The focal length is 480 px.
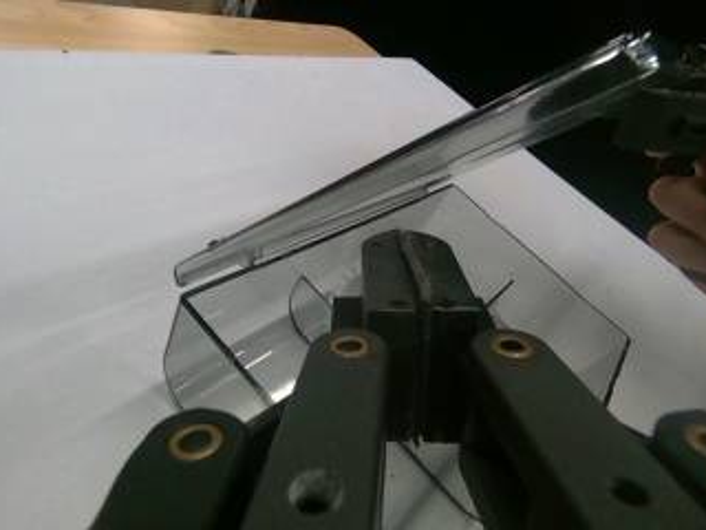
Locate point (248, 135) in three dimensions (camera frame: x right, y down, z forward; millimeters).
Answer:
(-65, -80, 298)

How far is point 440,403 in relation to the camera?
0.228 ft

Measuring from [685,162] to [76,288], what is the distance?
305mm

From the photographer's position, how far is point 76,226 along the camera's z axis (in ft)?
0.638

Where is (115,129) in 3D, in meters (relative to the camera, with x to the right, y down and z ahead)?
(-0.123, -0.070, 0.246)

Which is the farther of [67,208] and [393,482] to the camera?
[67,208]

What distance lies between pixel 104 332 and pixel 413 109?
0.359 meters

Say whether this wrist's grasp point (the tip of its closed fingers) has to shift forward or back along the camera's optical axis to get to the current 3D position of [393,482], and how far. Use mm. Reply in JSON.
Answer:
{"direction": "forward", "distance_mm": 65}

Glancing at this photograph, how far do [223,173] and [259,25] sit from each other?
0.974 ft

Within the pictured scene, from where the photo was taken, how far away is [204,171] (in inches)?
10.05

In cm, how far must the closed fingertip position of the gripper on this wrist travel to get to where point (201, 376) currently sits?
7.1

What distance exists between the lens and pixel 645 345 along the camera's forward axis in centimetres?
33.9

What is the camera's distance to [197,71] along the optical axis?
12.74 inches

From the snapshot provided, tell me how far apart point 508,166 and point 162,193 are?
338 mm

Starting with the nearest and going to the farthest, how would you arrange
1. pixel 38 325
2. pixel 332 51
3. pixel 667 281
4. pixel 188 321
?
pixel 188 321 < pixel 38 325 < pixel 667 281 < pixel 332 51

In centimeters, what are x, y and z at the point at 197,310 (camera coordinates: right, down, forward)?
(-4.8, 1.4, 14.6)

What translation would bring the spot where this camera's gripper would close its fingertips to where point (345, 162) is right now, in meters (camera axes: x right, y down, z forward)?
(-0.015, -0.072, 0.217)

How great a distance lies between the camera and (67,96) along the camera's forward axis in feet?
0.810

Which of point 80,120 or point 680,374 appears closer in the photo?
point 80,120

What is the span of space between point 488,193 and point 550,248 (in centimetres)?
6.7

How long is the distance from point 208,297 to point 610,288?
0.340 metres

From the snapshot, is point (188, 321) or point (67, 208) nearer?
point (188, 321)

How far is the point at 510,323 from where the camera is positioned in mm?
274

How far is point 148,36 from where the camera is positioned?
0.371 meters

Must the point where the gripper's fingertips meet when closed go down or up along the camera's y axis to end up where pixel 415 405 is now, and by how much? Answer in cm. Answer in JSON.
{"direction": "down", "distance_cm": 1.9}

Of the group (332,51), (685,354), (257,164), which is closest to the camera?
(257,164)

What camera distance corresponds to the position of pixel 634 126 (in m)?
0.187
